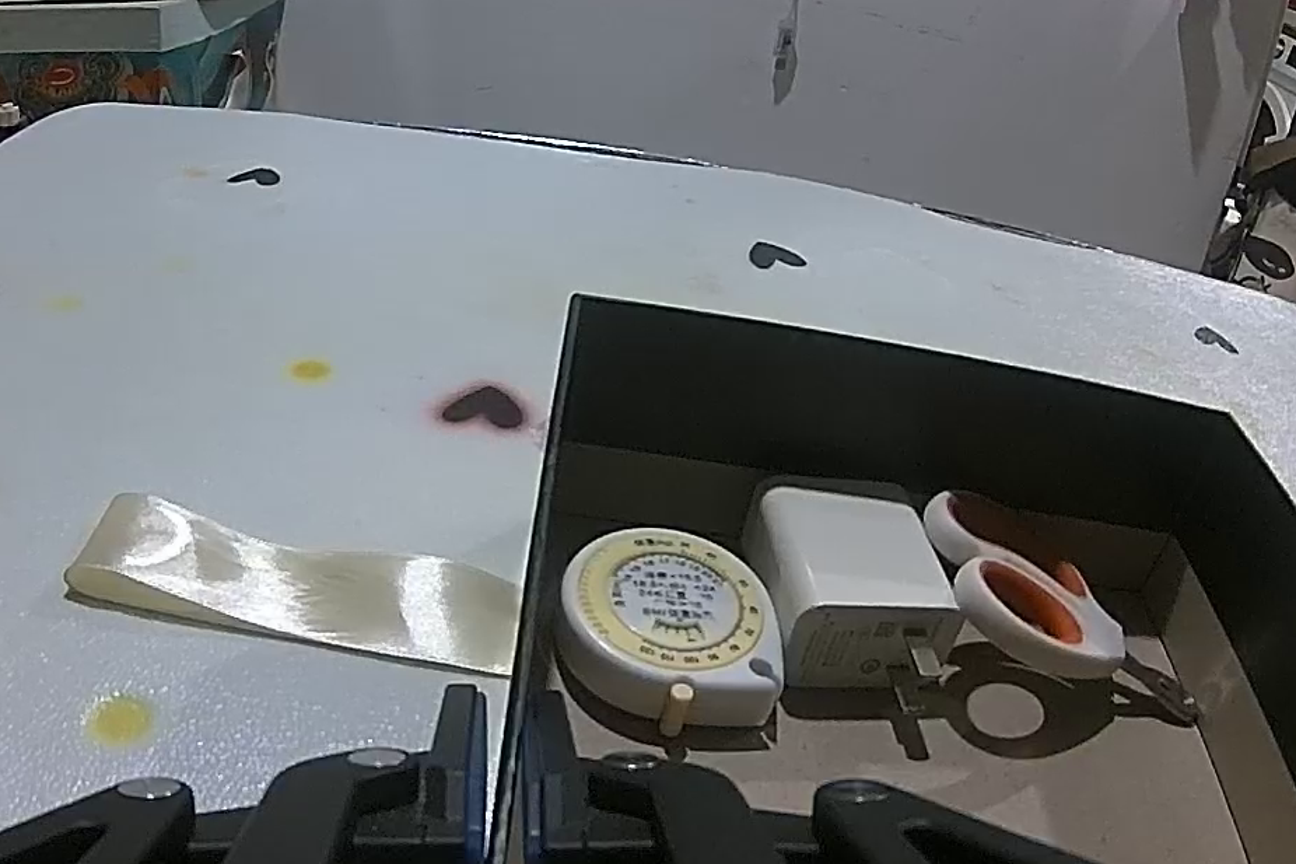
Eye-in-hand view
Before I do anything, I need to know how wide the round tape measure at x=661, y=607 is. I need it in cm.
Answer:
I'd say 5.1 cm.
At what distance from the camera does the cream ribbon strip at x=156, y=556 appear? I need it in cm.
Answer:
That's 25.9 cm.
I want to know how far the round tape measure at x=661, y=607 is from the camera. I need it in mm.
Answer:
Looks like 240 mm.
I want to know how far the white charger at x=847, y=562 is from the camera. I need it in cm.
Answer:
Close to 24.3 cm.
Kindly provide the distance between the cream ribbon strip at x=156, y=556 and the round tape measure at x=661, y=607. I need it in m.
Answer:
Around 0.128 m, point to point.
